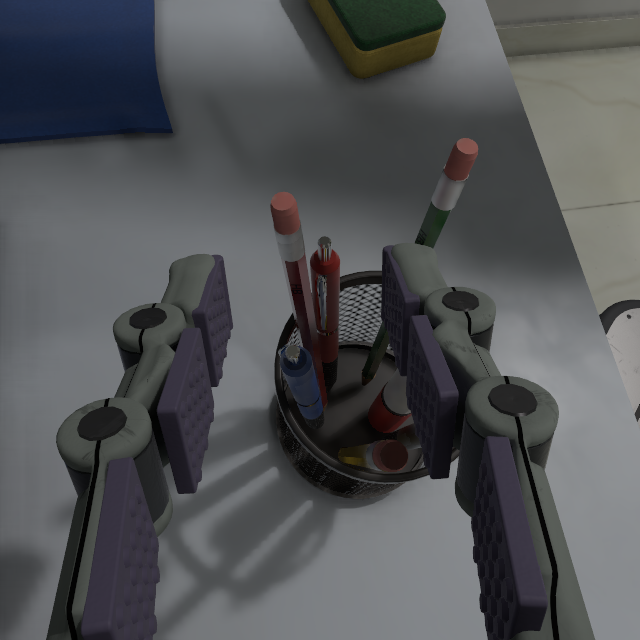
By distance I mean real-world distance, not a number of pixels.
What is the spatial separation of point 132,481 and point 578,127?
1.670m

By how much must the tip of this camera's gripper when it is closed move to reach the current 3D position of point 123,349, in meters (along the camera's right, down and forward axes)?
(-0.038, 0.005, -0.020)

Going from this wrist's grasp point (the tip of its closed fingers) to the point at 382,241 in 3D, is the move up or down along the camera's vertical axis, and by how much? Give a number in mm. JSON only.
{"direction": "up", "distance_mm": 48}

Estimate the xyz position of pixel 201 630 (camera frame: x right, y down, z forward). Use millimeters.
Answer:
(-55, 144, 267)

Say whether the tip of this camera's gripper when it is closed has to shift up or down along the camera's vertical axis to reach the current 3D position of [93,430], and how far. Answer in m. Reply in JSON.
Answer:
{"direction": "down", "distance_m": 0.017}

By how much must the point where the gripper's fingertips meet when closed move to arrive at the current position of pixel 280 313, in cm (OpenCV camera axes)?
(-1.9, -0.4, 18.5)

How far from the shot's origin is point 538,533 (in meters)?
0.075

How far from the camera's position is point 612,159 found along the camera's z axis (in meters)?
1.476

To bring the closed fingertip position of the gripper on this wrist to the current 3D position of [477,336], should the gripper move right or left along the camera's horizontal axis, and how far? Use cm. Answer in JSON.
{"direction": "right", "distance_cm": 3.6}

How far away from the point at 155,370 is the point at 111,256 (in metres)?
0.245

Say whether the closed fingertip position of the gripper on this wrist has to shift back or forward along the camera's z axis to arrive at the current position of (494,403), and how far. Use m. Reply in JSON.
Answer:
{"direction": "back", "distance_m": 0.046}

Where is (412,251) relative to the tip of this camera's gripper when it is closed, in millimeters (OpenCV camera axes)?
(26, -18, 2)

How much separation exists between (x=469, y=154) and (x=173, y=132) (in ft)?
0.841

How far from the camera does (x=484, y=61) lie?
1.318ft

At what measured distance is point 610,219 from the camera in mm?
1411

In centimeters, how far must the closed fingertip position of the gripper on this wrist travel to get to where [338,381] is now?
17.4

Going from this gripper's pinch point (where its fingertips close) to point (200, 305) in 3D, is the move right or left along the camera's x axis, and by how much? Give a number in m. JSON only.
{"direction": "left", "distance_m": 0.023}

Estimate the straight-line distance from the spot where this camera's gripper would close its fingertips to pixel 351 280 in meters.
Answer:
0.091

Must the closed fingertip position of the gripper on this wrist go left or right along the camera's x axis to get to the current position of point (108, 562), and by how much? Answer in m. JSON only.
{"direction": "left", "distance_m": 0.024}

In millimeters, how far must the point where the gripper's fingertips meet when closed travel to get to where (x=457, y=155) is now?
65
